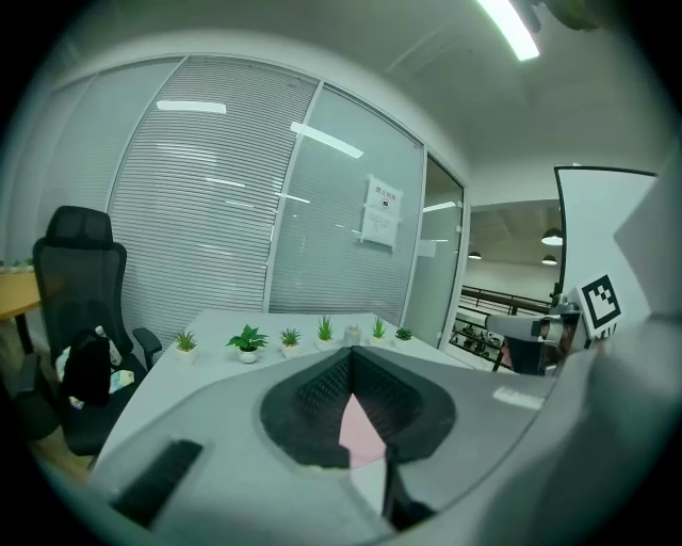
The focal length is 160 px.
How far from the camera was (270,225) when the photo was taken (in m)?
0.805

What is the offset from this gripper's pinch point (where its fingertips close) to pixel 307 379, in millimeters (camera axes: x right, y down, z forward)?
(-26, -2, -45)

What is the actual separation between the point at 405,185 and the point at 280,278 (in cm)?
121.3

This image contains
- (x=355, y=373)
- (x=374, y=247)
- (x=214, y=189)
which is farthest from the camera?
(x=374, y=247)

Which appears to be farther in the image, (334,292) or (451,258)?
(451,258)

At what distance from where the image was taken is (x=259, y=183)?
2.443 ft

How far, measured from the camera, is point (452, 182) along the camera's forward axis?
5.530 ft

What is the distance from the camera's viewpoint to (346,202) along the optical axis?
1005 millimetres

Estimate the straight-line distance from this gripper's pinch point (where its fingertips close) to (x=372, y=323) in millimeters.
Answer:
841

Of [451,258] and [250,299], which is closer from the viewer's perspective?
[250,299]

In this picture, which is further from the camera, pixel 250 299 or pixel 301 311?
pixel 301 311

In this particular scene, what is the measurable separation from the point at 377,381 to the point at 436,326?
2.205 m

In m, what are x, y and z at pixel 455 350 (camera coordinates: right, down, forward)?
(1.530, 1.137, 1.865)

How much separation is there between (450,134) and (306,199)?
88.05 inches

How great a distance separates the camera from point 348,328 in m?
0.594

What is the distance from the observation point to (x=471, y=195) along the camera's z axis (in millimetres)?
1806

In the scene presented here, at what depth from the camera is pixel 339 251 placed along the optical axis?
1024 millimetres

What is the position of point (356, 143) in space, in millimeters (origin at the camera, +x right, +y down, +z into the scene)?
(70, -905, 977)

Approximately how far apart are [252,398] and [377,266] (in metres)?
1.169

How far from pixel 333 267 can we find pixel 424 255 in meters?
1.274

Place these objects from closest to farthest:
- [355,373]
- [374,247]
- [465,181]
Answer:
[355,373] → [374,247] → [465,181]

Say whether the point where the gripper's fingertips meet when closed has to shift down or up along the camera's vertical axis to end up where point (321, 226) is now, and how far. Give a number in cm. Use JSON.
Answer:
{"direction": "up", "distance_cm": 31.5}

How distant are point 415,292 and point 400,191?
1.111m

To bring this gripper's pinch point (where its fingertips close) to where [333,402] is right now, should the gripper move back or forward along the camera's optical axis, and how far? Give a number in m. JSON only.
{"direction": "back", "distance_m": 0.029}

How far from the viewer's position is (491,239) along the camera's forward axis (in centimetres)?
419.6

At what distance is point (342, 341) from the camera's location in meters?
0.632

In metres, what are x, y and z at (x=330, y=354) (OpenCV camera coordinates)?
(-0.010, 0.055, 0.096)
